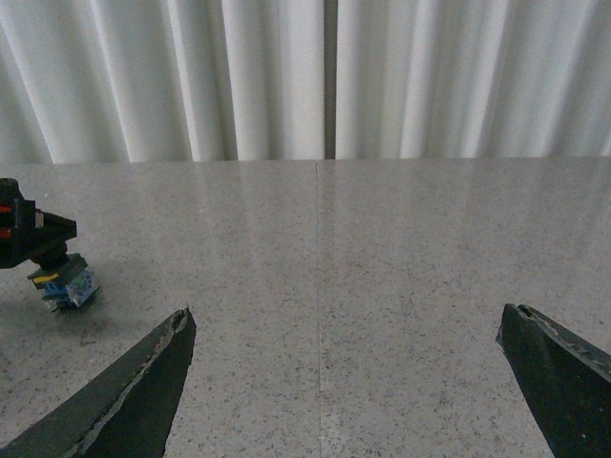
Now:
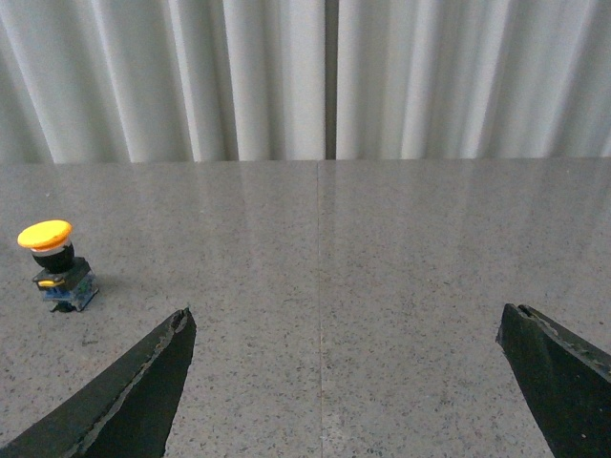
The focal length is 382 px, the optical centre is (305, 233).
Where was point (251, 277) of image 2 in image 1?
[250, 277]
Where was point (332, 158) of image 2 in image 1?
[332, 158]
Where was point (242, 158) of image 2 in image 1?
[241, 158]
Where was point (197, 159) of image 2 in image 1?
[196, 159]
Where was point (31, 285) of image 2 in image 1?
[29, 286]
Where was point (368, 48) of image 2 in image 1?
[367, 47]
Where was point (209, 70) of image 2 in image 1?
[208, 69]
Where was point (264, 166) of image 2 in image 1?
[264, 166]
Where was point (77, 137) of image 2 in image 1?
[76, 138]
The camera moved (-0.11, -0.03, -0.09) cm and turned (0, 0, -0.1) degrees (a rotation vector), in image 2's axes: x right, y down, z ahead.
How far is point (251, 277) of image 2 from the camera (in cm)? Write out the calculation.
Match in image 1: (250, 277)
Lens distortion: small
Without the rotation = (250, 277) rotated by (0, 0, 0.1) degrees = (250, 277)
Disparity in x = 250 - 251 = -1 px, too small to triangulate
Estimated depth ≈ 37.7 cm
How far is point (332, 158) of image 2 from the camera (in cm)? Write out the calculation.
Match in image 1: (332, 158)
Lens distortion: small
Without the rotation = (332, 158) rotated by (0, 0, 0.1) degrees = (332, 158)
Disparity in x = 332 - 332 = 0 px, too small to triangulate
Estimated depth ≈ 69.5 cm
